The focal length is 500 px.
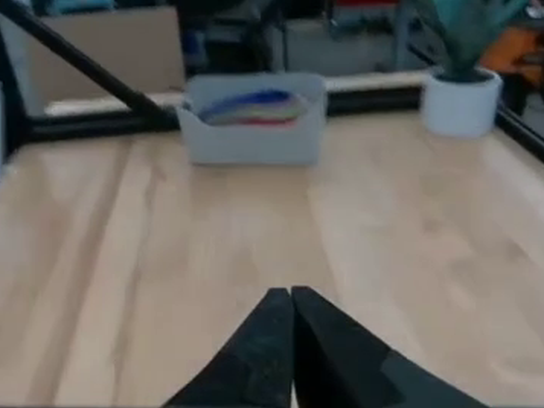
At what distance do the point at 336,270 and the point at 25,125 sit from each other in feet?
1.818

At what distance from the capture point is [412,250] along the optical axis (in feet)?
1.610

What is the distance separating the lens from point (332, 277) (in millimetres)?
456

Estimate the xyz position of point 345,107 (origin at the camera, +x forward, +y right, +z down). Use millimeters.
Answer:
(784, 112, -150)

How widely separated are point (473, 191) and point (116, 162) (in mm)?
456

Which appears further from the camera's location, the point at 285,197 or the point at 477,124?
the point at 477,124

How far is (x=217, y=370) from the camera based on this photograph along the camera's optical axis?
66mm

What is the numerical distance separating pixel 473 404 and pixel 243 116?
62.3 centimetres

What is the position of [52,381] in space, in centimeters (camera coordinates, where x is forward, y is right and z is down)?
(35.8, -16.7, 13.5)

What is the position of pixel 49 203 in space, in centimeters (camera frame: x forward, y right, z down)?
(58.2, -27.1, -0.1)

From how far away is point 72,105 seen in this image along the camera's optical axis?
837mm

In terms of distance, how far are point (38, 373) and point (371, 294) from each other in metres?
0.281

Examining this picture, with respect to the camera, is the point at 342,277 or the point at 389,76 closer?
the point at 342,277

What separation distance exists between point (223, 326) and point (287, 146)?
289 mm

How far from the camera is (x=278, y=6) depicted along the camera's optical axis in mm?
805

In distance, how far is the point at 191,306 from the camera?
42.6cm

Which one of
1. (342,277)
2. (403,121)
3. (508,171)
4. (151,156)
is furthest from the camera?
(403,121)

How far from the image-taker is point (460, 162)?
64.2 cm

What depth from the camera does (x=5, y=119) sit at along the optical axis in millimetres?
719

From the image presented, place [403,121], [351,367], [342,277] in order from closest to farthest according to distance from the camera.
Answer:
[351,367] < [342,277] < [403,121]

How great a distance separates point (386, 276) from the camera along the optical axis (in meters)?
0.458

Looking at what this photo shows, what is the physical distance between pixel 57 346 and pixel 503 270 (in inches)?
15.68
